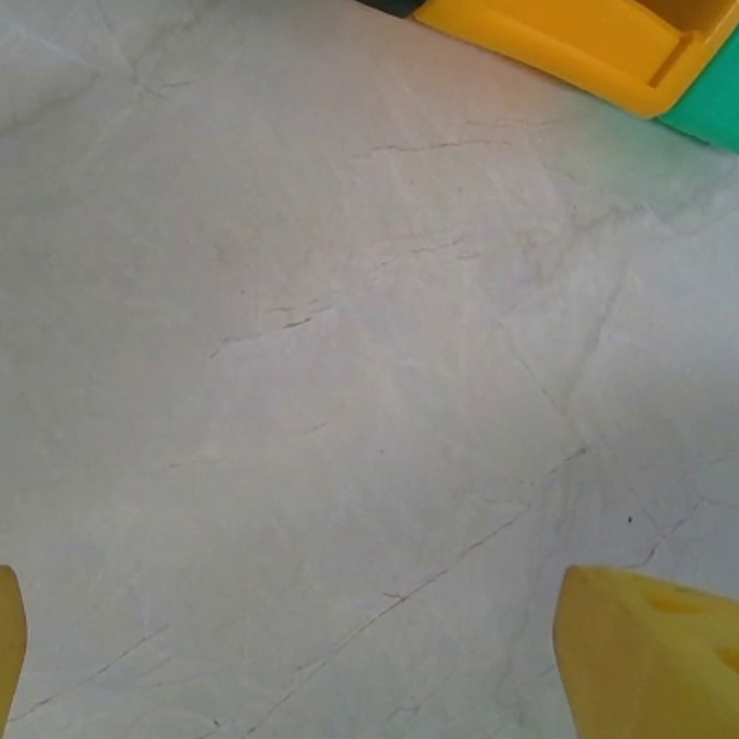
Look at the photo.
Is the orange bin at pixel x=627, y=30 inside 50 centimetres of the manipulator's finger tips? Answer yes or no. yes
